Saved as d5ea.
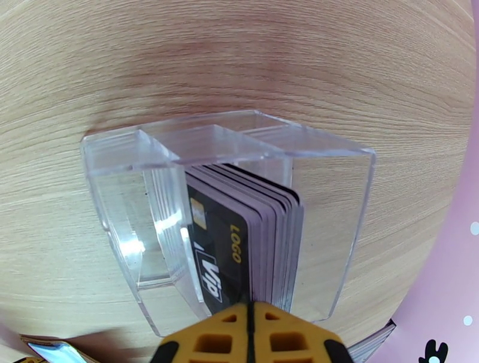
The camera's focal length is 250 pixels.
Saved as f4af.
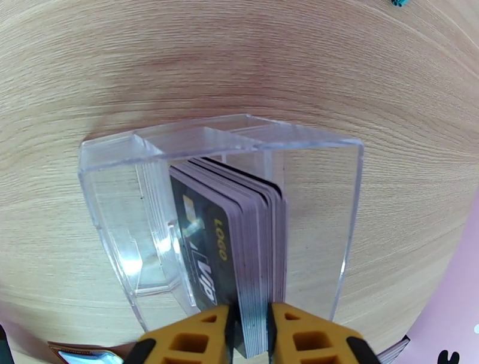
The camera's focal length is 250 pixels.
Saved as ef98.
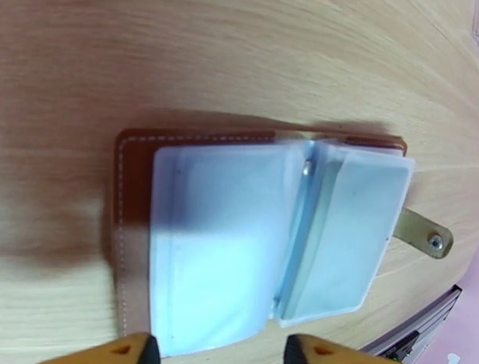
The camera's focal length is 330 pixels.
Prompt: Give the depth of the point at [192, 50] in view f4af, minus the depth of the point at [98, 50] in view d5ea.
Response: 21 mm

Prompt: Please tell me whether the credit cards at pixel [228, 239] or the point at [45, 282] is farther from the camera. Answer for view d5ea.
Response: The point at [45, 282]

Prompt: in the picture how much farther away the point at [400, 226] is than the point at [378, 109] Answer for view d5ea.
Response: 73 mm

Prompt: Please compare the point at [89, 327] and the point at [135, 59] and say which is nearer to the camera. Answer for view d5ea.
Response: The point at [135, 59]

